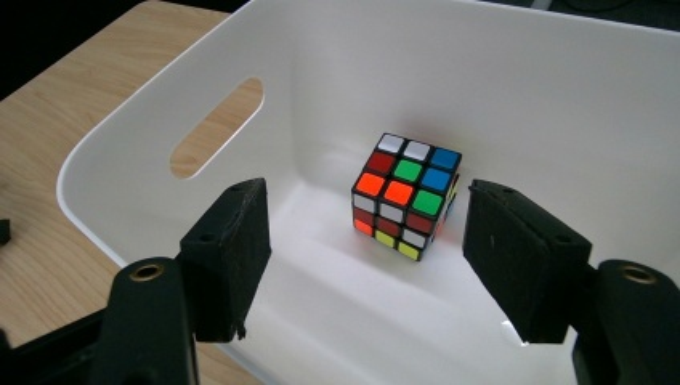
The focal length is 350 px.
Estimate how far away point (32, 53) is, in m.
0.622
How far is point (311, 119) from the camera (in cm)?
28.1
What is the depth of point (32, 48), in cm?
62.0
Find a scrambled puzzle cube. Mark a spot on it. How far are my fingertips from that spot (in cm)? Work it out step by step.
Where the fingertips would meet: at (366, 212), depth ≈ 11.2 cm
Scrambled puzzle cube: at (404, 188), depth ≈ 21.7 cm
Forward = object depth - fingertip depth = 21.7 - 11.2 = 10.5 cm
Right of the fingertips ≈ 3.2 cm
Down from the fingertips ≈ -0.9 cm
Distance = √(forward² + right² + down²) = √(10.5² + 3.2² + (-0.9)²) = 11.0 cm
